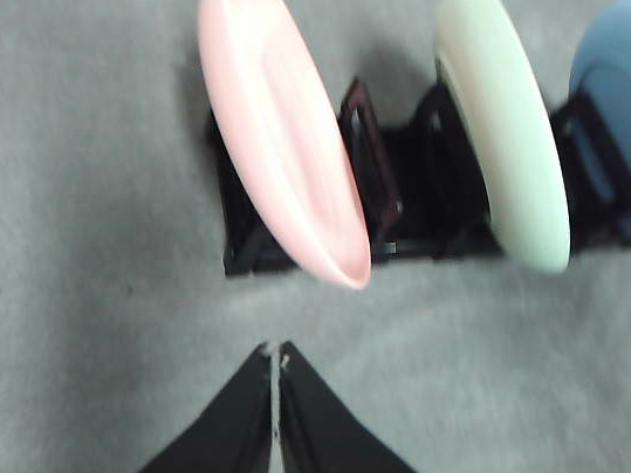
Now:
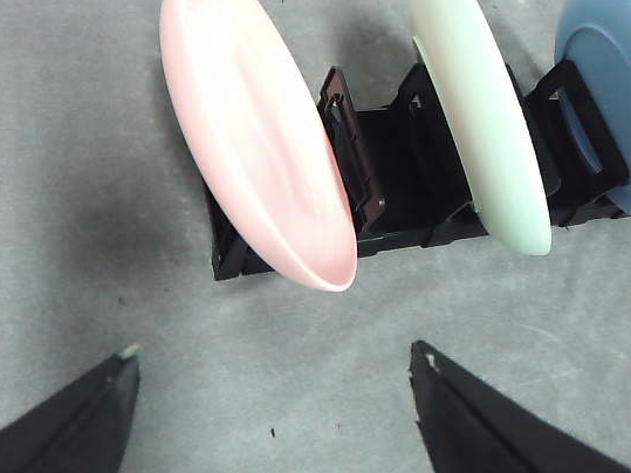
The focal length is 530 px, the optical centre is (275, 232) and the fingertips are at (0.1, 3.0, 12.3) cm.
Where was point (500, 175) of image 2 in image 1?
[522, 182]
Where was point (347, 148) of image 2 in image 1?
[365, 157]
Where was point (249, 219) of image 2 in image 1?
[278, 209]
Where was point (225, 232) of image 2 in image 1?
[238, 231]
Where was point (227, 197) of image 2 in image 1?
[258, 187]
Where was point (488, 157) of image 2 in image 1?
[511, 165]
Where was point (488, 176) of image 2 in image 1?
[511, 186]
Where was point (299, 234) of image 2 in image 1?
[320, 230]
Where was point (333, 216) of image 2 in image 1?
[347, 221]
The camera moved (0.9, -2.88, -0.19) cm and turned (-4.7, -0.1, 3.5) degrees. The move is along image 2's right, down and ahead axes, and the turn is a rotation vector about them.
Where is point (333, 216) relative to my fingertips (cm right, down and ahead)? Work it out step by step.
In image 1: (347, 221)
Lens distortion: small
Corrected for the turn = (347, 221) rotated by (4.7, 0.1, -3.5) degrees = (346, 173)
Shift in y = 173 - 216 = -43 px
Pixels from centre = 173 - 232 = -59 px
Depth = (focal length * move down - pixels from centre * move ahead) / shift = (530 * (-2.88) - (-59) * (-0.19)) / (-43) = (-1526.4 - 11.21) / (-43) = -1537.61 / (-43) = 35.8 cm
Right of the camera = (x - centre x) * depth / focal length = (333 - 275) * 35.8 / 530 = 3.9 cm
Down from the camera = (y - centre y) * depth / focal length = (216 - 232) * 35.8 / 530 = -1.1 cm
From the fingertips = (right, down, depth) - fingertips = (3.9, -1.1, 35.8) - (0.1, 3.0, 12.3) = (3.8, -4.1, 23.5) cm
Would closing now pinch that exact spot? no
